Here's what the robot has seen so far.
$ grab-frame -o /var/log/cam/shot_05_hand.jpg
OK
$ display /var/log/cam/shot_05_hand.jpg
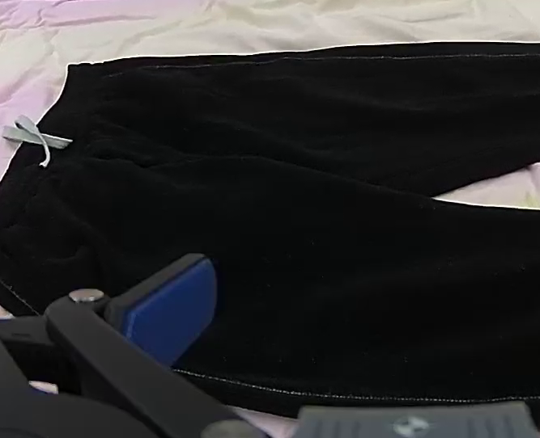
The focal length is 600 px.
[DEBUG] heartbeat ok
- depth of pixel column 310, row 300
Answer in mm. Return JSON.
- {"value_mm": 486}
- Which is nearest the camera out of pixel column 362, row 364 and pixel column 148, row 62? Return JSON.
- {"value": "pixel column 362, row 364"}
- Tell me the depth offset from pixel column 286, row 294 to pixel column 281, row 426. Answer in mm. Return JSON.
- {"value_mm": -79}
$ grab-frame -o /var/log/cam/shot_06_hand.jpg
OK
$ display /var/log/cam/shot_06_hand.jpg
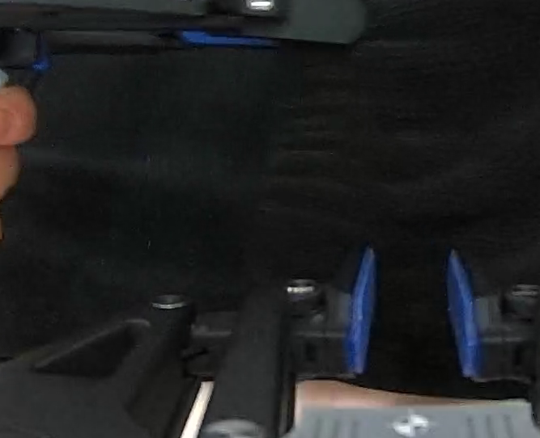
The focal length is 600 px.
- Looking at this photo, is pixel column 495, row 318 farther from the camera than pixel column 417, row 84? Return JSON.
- {"value": false}
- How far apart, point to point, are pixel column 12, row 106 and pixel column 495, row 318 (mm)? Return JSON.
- {"value_mm": 165}
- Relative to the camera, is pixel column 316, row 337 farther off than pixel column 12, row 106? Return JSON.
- {"value": false}
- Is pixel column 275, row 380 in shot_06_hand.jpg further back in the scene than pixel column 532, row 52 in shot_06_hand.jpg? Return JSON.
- {"value": false}
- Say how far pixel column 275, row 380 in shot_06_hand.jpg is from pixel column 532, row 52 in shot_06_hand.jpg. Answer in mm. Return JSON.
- {"value_mm": 154}
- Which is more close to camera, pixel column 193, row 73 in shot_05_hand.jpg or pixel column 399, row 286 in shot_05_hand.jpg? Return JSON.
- {"value": "pixel column 399, row 286 in shot_05_hand.jpg"}
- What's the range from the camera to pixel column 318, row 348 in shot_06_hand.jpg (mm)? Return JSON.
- {"value_mm": 98}
